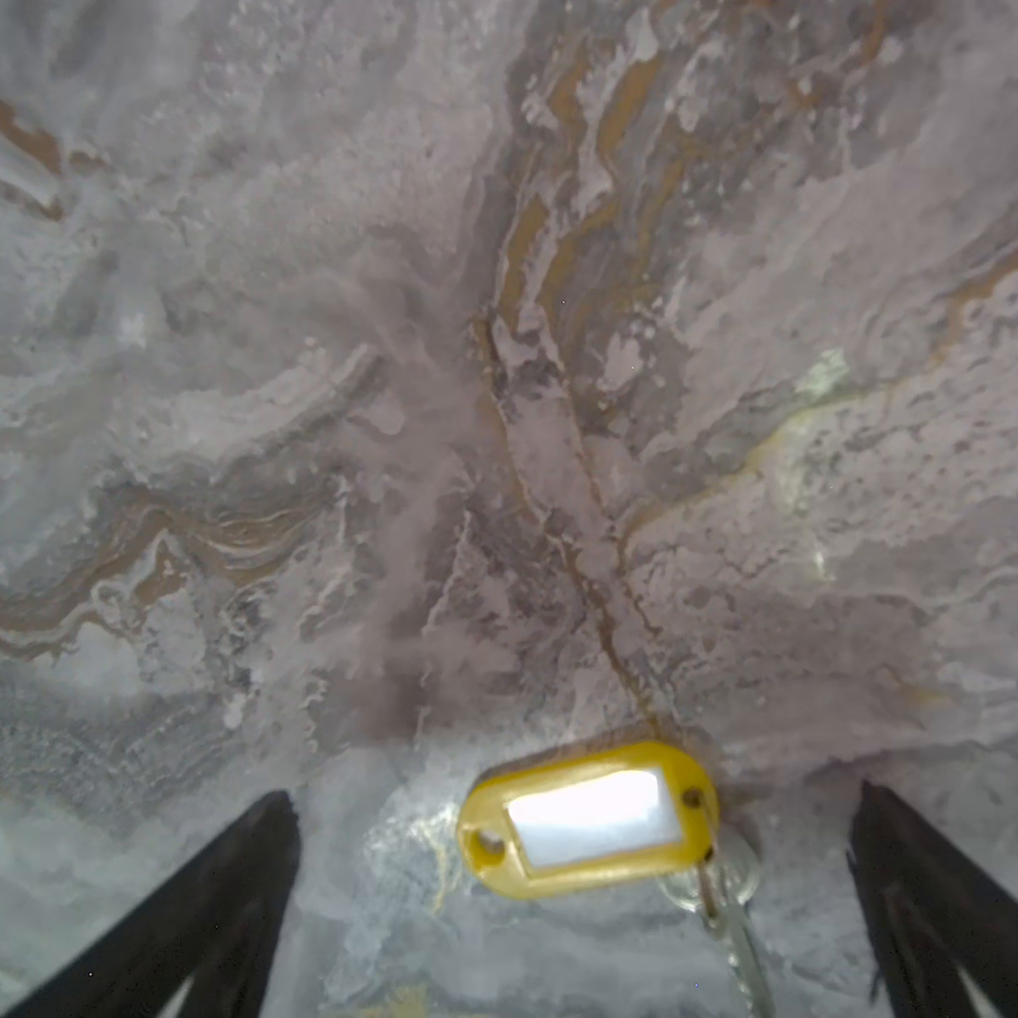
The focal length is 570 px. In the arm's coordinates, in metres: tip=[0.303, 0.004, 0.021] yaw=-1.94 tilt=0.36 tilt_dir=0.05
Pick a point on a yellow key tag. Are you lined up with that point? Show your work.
Yellow key tag: at (585, 819)
Going straight down, the gripper lands at: (573, 788)
Offset right in the image ≈ 0.003 m
Offset up in the image ≈ -0.005 m
Image right, in the arm's axes = (cos(yaw), sin(yaw)) = (cos(-1.94), sin(-1.94)) = (-0.361, -0.933)
Image up, in the arm's axes = (-sin(yaw), cos(yaw)) = (0.933, -0.361)
Move = offset right · image right + offset up · image up = 0.003 · (-0.361, -0.933) + (-0.005) · (0.933, -0.361) = (-0.006, -0.001) m
New position = tip + move = (0.303, 0.004) + (-0.006, -0.001) = (0.297, 0.003) m
Distance to move = √((-0.006)² + (-0.001)²) = 0.006 m
Lined up (within 0.02 m)? 0.006 < 0.02, so yes
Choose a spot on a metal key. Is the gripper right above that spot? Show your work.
Metal key: at (731, 925)
Going straight down, the gripper lands at: (573, 788)
Offset right in the image ≈ 0.029 m
Offset up in the image ≈ -0.025 m
Image right, in the arm's axes = (cos(yaw), sin(yaw)) = (cos(-1.94), sin(-1.94)) = (-0.361, -0.933)
Image up, in the arm's axes = (-sin(yaw), cos(yaw)) = (0.933, -0.361)
Move = offset right · image right + offset up · image up = 0.029 · (-0.361, -0.933) + (-0.025) · (0.933, -0.361) = (-0.034, -0.018) m
New position = tip + move = (0.303, 0.004) + (-0.034, -0.018) = (0.269, -0.014) m
Distance to move = √((-0.034)² + (-0.018)²) = 0.038 m
Lined up (within 0.02 m)? 0.038 ≥ 0.02, so no
